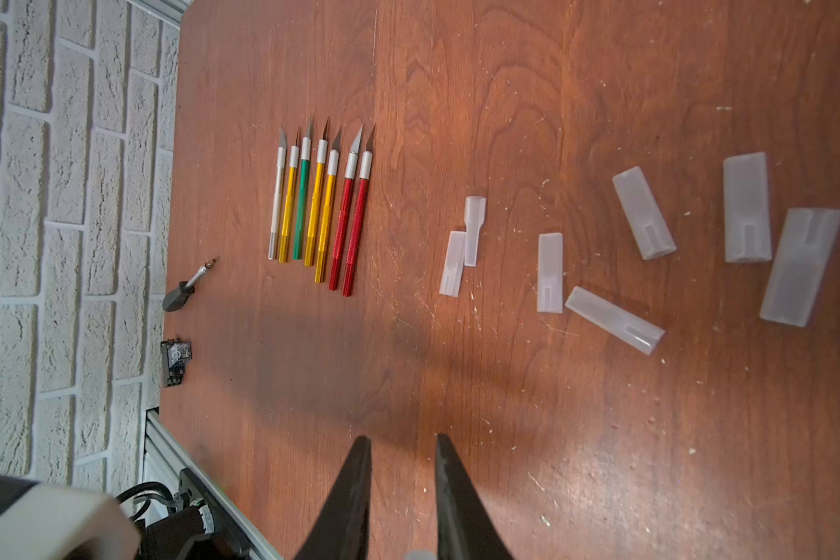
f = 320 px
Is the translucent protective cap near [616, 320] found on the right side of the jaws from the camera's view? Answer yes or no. Yes
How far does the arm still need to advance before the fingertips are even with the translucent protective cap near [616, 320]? 64 mm
